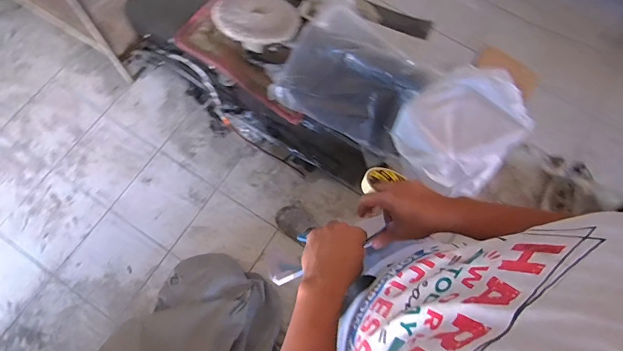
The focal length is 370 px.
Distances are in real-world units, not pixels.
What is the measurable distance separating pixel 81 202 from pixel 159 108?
0.509m

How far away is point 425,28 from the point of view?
4.027ft

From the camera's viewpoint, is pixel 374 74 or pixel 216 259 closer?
pixel 374 74

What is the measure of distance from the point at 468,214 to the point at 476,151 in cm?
47.9

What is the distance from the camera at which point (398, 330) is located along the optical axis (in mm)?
338

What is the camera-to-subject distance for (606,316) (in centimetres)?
20.6

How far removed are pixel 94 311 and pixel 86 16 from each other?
3.567 ft

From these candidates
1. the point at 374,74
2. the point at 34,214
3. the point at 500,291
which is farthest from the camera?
the point at 34,214

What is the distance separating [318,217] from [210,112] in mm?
666

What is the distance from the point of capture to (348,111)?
3.617ft

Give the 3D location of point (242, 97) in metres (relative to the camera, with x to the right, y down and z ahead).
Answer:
(-0.260, -0.293, 1.379)

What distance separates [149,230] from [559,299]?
4.927ft

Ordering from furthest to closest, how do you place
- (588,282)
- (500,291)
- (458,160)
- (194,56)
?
(194,56) > (458,160) > (500,291) > (588,282)

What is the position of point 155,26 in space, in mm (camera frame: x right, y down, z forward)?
(-560, -533, 1314)

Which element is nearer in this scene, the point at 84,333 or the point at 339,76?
the point at 339,76

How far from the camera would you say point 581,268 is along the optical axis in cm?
24.5

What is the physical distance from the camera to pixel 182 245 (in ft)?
4.854

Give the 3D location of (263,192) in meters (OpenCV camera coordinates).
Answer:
(-0.206, 0.073, 1.557)

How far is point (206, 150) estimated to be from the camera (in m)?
1.601

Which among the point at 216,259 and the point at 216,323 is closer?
the point at 216,323

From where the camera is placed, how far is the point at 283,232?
4.856 feet

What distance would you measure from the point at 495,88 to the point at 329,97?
44.3 centimetres

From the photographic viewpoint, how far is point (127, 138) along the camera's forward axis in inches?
62.90
